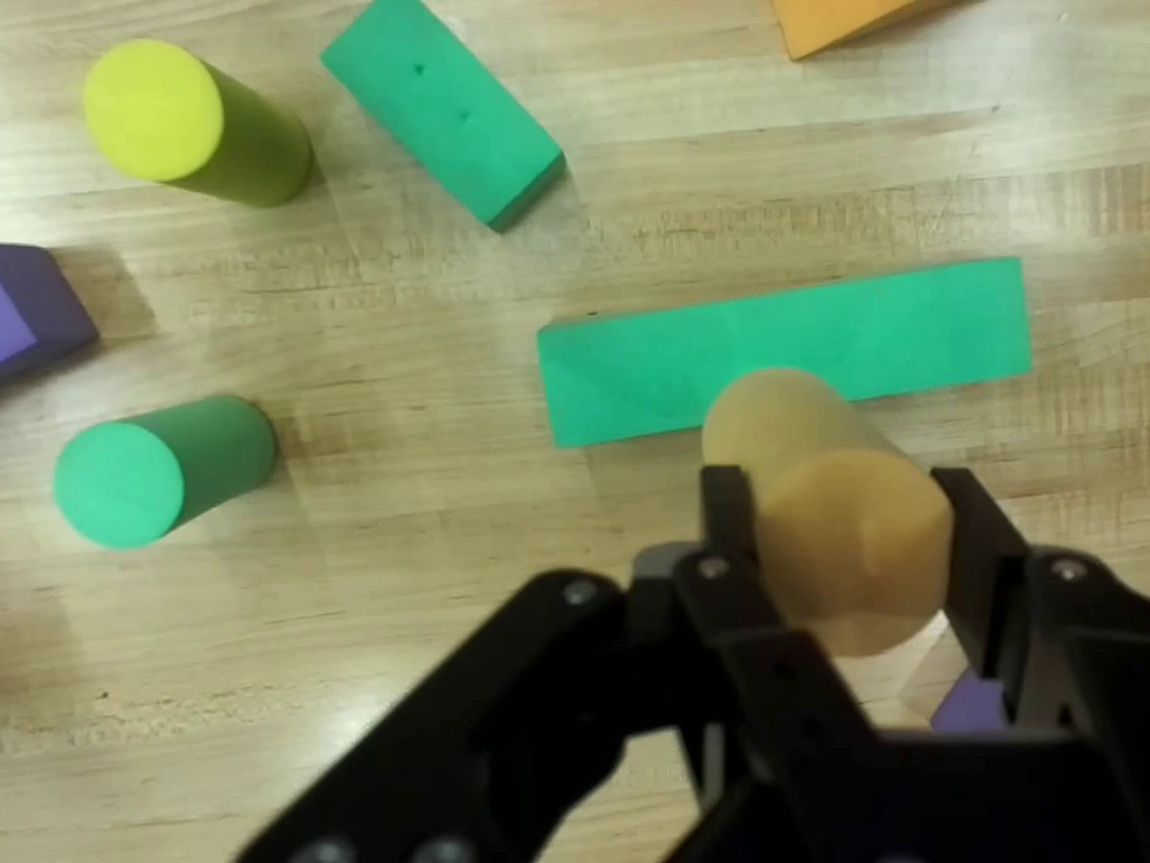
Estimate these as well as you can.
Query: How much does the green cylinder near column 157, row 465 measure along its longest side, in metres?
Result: 0.075 metres
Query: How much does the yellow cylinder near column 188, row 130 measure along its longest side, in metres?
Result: 0.075 metres
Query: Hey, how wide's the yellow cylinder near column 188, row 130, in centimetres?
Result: 3.5 centimetres
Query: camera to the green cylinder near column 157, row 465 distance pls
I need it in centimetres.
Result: 26.2 centimetres
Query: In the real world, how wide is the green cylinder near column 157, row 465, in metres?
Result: 0.037 metres
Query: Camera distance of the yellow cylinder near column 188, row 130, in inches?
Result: 9.8 inches
